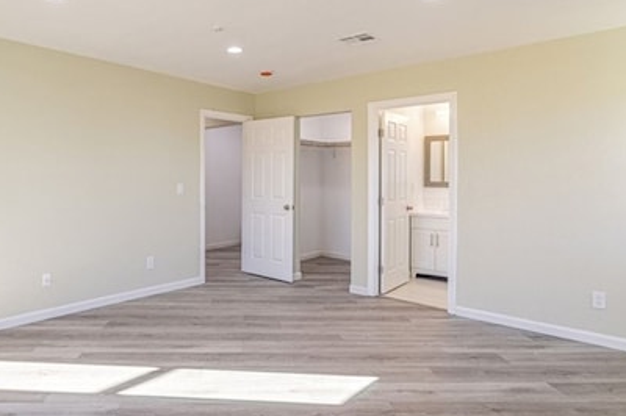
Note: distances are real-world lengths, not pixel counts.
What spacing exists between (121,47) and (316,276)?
3820mm

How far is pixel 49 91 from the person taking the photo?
131 inches

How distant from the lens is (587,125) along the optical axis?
146 inches

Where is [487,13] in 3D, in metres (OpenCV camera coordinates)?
(1.21, -1.41, 3.05)

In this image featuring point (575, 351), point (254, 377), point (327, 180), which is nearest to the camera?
point (254, 377)

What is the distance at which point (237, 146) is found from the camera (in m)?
8.09

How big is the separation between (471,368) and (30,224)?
3.76m

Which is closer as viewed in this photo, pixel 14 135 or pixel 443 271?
pixel 14 135

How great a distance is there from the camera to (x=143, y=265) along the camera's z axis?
4.31 m

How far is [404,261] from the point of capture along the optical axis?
5.56 metres

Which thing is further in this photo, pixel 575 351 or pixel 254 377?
pixel 575 351

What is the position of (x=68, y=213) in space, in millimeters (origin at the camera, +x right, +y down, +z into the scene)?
(-2391, 57, 3568)

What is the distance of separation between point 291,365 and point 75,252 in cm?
238

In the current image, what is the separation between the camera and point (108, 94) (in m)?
3.82

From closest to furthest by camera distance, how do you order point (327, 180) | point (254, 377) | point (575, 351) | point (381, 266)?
point (254, 377) < point (575, 351) < point (381, 266) < point (327, 180)

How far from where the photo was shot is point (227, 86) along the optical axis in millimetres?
5104

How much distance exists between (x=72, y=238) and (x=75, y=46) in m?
1.84

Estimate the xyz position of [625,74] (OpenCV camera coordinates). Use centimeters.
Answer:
(239, -107, 356)

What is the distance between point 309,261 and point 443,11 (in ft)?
14.8

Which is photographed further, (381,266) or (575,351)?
(381,266)

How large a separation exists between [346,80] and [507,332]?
119 inches

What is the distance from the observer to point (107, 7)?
8.27ft

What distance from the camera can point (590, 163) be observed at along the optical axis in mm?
3720
